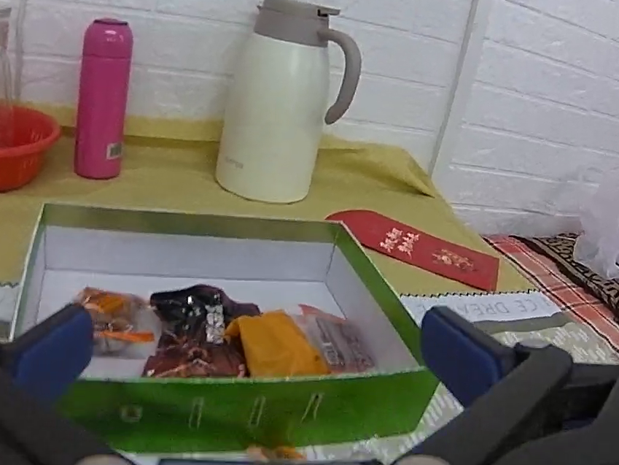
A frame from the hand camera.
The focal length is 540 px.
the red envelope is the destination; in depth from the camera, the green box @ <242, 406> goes farther
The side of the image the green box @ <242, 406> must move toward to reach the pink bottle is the left.
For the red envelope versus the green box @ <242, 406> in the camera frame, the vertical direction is up.
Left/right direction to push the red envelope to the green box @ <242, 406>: left.
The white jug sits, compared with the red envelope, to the left in the photo.
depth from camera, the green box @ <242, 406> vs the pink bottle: closer
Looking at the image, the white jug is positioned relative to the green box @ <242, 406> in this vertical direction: up.
